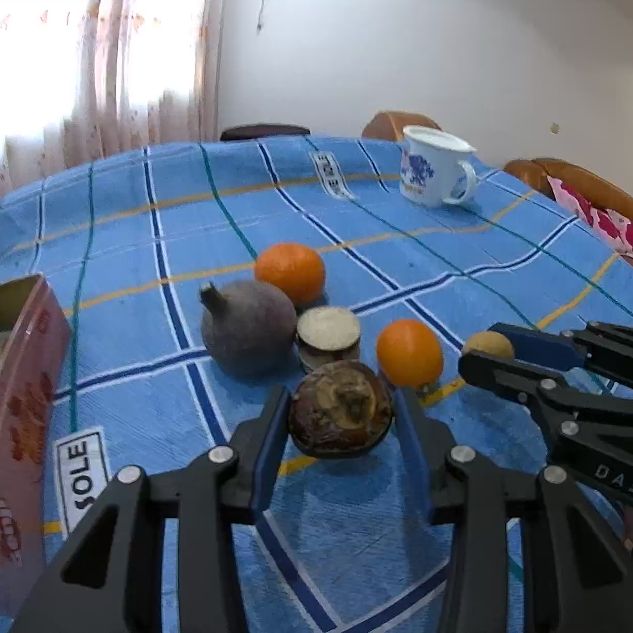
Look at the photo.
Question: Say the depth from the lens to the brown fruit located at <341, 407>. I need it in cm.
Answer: Approximately 11 centimeters.

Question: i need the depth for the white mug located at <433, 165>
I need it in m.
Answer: Approximately 0.37 meters.

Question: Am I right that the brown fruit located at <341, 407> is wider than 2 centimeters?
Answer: Yes.

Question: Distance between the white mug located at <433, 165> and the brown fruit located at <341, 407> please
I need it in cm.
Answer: Approximately 36 centimeters.

